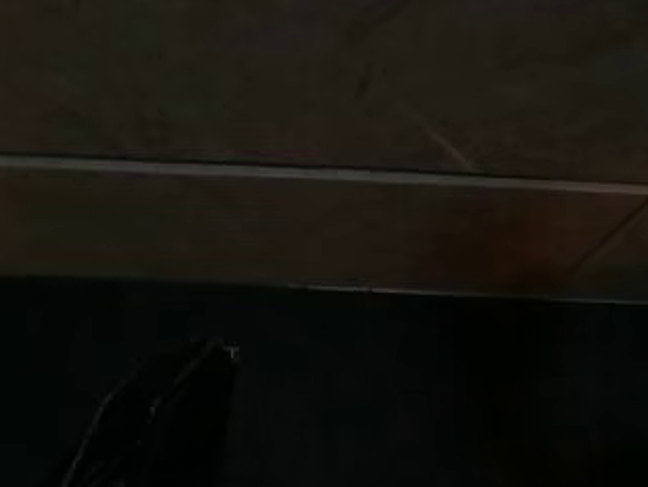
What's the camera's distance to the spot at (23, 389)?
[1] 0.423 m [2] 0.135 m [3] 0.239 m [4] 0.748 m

4

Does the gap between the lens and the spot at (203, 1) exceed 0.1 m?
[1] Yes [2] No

1

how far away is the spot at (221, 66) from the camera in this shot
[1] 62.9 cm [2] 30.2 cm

2

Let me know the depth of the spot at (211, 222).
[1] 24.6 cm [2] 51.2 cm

2

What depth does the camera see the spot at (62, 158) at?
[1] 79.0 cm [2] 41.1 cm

2

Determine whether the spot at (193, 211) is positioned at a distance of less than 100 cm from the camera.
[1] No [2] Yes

2

